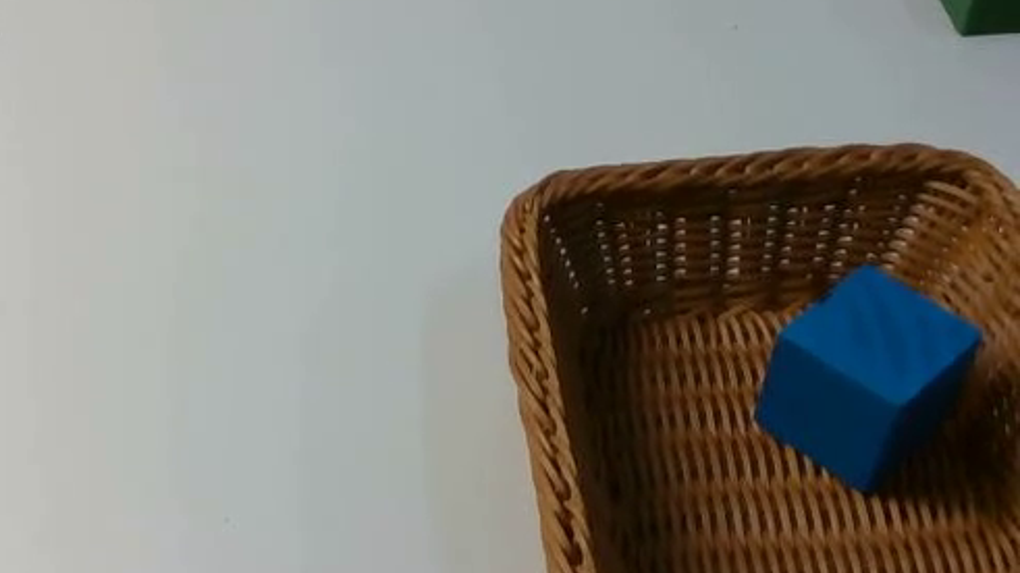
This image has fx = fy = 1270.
### With the gripper opened to 0.05 m, will the blue cube fit between the fingers?
[A] No
[B] Yes
A

